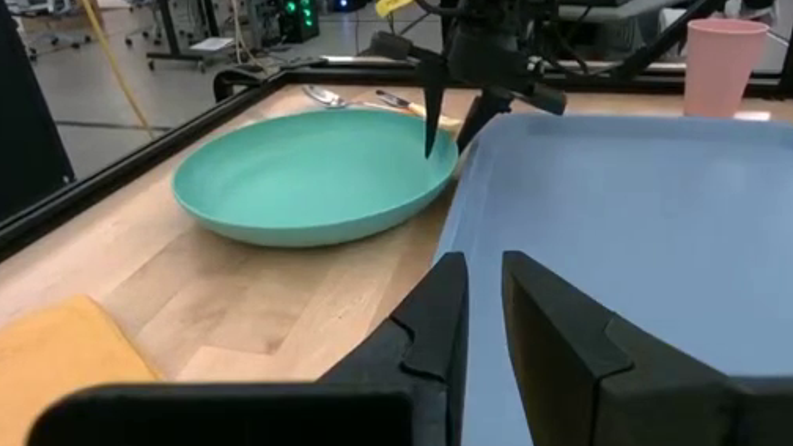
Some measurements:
The gripper is, relative to the tray seen at (732, 229) in this image, on the left.
Compared with the yellow cloth seen at (60, 352), the tray seen at (732, 229) sits to the right in the photo.
In this shot, the vertical image direction of the tray seen at (732, 229) with respect to the yellow cloth seen at (60, 352) is up.
